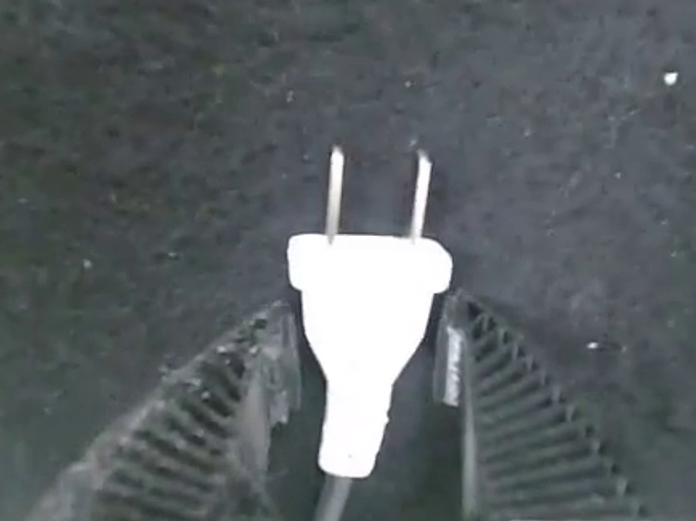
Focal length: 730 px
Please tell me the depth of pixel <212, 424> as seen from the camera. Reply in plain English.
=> The camera sees pixel <212, 424> at a depth of 0.095 m.
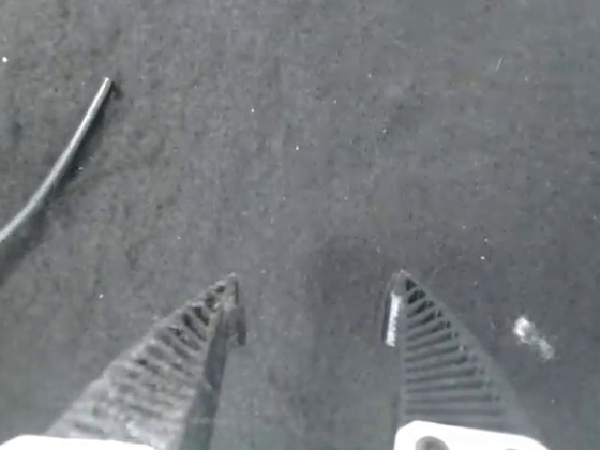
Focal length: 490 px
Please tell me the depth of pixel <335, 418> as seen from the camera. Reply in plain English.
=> The camera sees pixel <335, 418> at a depth of 0.148 m.
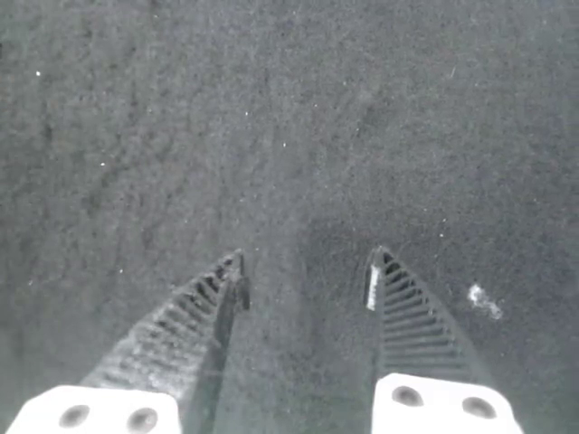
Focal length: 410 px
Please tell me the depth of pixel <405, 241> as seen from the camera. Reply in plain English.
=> The camera sees pixel <405, 241> at a depth of 0.149 m.
